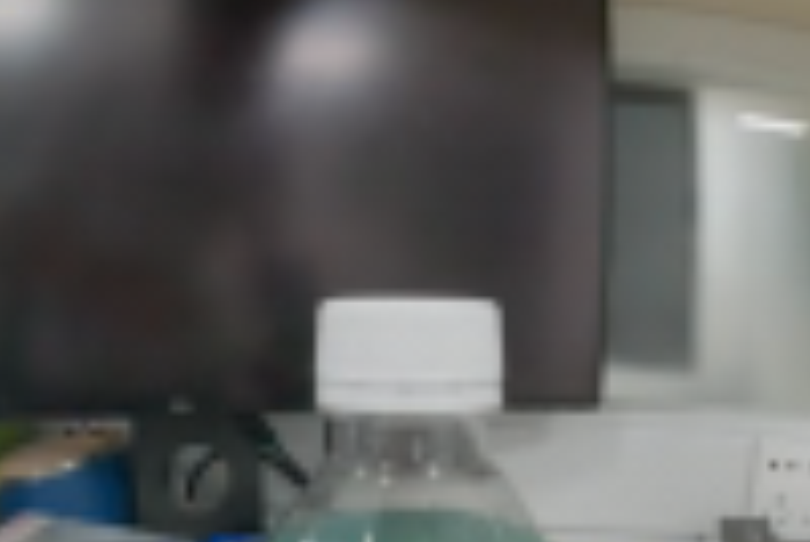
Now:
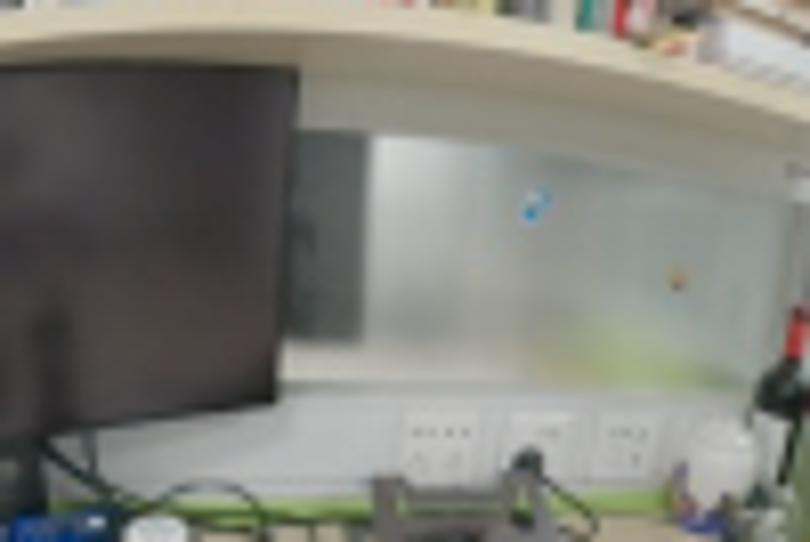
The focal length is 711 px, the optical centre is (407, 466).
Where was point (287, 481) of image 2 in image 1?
[600, 531]
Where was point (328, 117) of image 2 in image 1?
[646, 50]
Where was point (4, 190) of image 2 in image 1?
[229, 70]
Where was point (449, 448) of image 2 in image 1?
out of view
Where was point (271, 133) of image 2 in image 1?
[582, 37]
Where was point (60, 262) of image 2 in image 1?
[303, 167]
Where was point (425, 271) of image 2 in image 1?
[778, 252]
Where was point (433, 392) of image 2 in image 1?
[795, 413]
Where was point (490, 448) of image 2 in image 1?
out of view
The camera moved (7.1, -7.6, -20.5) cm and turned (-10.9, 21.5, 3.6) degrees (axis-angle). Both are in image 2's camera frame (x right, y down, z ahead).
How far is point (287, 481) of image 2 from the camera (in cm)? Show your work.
In image 1: (600, 531)
Lens distortion: small
With the camera's turn undone = (600, 531) rotated by (10.9, -21.5, -3.6) degrees = (327, 390)
Disparity in y = 390 - 481 = -91 px
Pixels from centre = 390 - 466 = -76 px
Depth = (focal length · move down - pixels from centre · move ahead) / disparity = (711 · (-7.6) - (-76) · (-20.5)) / (-91) = (-5403.6 - 1558) / (-91) = -6961.6 / (-91) = 76.5 cm
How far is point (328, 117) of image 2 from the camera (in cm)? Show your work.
In image 1: (646, 50)
Lens distortion: too large to triangulate
Estimated depth ≈ 63.9 cm
